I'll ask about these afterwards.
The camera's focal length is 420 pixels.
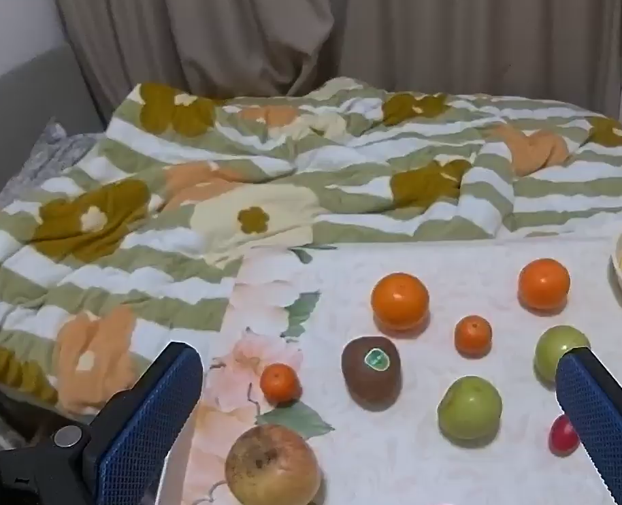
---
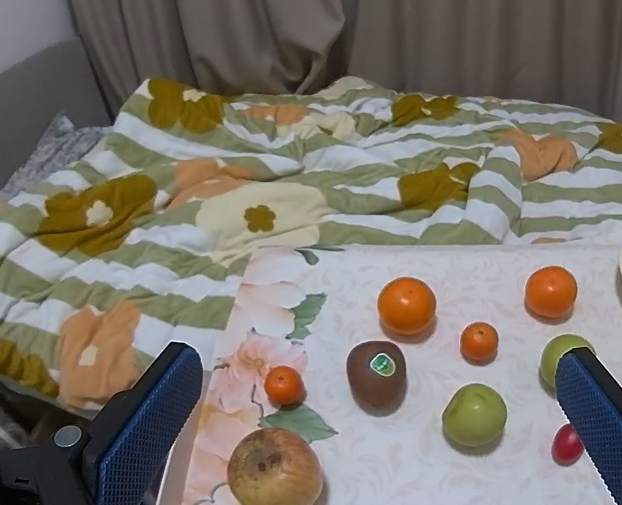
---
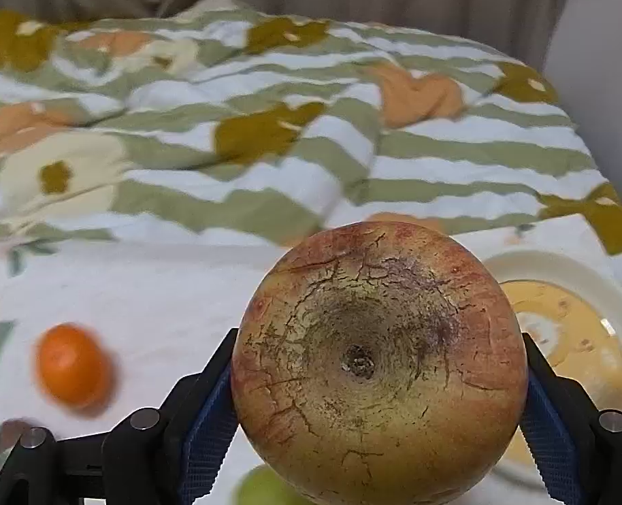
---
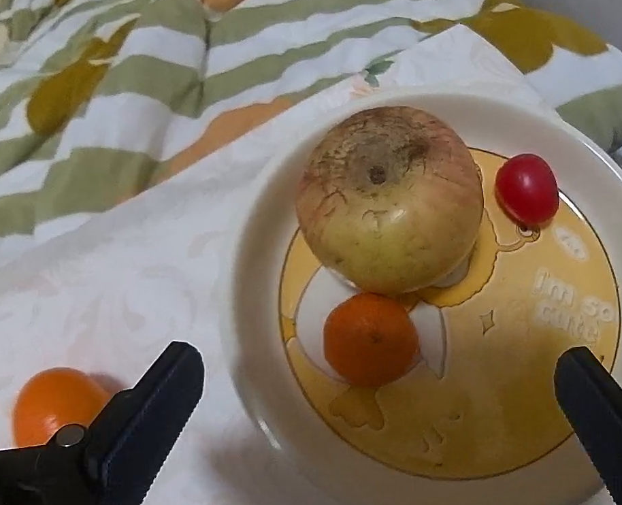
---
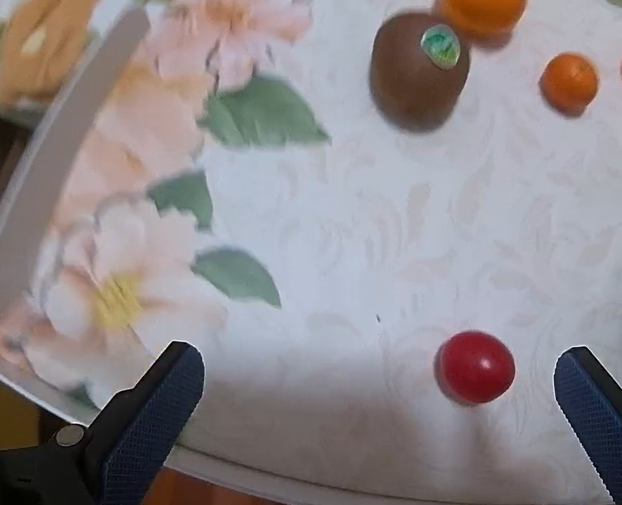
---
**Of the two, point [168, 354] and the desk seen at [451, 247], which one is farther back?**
The desk seen at [451, 247]

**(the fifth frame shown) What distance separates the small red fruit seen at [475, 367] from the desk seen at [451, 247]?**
Approx. 63 mm

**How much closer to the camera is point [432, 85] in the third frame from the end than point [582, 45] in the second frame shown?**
370 mm

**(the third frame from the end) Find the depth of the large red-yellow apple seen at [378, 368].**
Approx. 79 mm

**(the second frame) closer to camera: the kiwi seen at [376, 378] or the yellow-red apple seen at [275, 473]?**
The yellow-red apple

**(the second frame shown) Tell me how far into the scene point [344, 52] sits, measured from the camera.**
Approx. 1392 mm

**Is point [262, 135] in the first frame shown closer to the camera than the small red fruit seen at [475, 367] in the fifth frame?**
No

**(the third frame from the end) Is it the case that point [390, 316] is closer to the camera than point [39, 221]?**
Yes

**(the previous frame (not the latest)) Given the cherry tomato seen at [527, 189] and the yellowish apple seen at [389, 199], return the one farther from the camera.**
The cherry tomato

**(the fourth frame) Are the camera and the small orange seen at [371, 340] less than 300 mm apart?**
Yes

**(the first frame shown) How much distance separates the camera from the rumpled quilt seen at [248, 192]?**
Approx. 912 mm

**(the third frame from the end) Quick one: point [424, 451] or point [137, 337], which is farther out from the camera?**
Point [137, 337]

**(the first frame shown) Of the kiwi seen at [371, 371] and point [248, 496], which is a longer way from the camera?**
The kiwi seen at [371, 371]

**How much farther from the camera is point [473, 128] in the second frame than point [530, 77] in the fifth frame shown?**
886 mm

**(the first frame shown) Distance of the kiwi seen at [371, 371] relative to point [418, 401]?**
Approx. 56 mm

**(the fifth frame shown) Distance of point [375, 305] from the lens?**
Approx. 186 mm

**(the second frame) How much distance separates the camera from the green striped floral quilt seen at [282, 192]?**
Approx. 899 mm

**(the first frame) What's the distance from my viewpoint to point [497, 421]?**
Approx. 293 mm

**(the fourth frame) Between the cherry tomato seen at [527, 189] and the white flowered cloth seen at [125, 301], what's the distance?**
Approx. 202 mm

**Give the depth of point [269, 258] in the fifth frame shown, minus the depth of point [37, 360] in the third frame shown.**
-45 mm

